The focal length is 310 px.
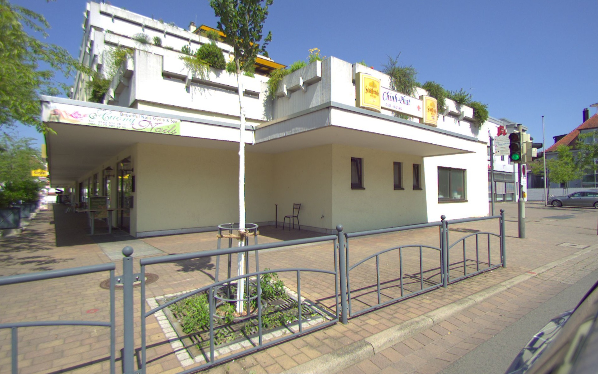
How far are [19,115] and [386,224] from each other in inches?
393

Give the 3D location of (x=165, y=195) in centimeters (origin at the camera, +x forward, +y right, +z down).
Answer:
(937, -391, 35)

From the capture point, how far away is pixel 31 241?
849 cm

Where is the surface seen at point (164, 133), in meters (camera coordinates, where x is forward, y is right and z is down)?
(7.43, -3.14, -1.15)

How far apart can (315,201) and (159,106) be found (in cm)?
556

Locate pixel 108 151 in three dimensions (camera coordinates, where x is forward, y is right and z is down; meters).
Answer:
(10.90, -6.56, -1.07)

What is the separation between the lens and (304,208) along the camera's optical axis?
34.2ft

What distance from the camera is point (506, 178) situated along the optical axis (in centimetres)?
3618

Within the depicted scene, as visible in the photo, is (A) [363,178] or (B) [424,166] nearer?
(A) [363,178]

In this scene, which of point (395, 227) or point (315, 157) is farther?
point (395, 227)

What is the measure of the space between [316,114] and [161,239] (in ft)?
17.2

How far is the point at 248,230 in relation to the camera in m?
10.0

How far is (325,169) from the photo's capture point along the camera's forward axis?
967cm

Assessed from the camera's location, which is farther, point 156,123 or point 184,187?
point 184,187

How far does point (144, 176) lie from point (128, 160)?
28.7 inches

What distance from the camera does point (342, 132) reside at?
7.79 meters

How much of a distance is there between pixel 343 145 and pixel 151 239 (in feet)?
20.2

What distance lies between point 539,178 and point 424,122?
58701 mm

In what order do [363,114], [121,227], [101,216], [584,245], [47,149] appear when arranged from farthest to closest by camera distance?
[101,216]
[121,227]
[47,149]
[584,245]
[363,114]

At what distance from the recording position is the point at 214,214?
1031cm

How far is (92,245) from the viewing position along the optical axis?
25.0 feet

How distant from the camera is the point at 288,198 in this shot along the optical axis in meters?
11.1

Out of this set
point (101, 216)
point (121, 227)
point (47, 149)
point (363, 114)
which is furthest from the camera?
point (101, 216)
